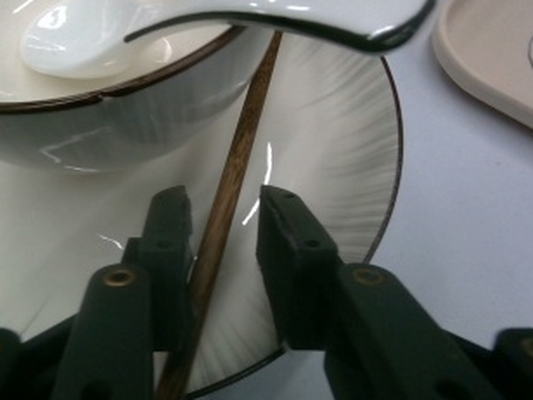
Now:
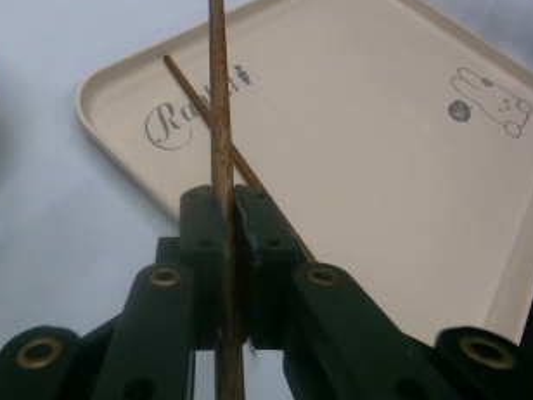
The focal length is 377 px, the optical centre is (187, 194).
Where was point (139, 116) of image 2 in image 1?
[515, 54]
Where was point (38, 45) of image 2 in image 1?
out of view
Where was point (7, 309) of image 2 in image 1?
hidden
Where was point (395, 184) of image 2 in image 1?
out of view
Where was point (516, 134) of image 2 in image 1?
out of view
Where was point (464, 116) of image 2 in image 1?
out of view
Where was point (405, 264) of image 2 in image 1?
out of view
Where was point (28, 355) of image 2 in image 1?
on the gripper
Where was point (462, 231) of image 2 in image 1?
out of view
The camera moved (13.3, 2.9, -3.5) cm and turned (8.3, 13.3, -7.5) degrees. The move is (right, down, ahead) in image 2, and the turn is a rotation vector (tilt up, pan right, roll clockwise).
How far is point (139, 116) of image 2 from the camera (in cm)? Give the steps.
In image 1: (515, 54)
Lens distortion: small
Without the rotation = (515, 54) rotated by (-8.3, -13.3, 7.5) degrees = (387, 160)
Disparity in x = 387 − 139 = 248 px
Pixels from centre = 387 − 187 = 200 px
Depth = (focal length × move right − pixels from centre × move ahead) ÷ disparity = (377 × 13.3 − 200 × (-3.5)) ÷ 248 = (5014.1 − (-700)) ÷ 248 = 5714.1 ÷ 248 = 23.0 cm
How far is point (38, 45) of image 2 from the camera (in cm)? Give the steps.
In image 1: out of view, so can't triangulate
Depth by eye ≈ 24.3 cm
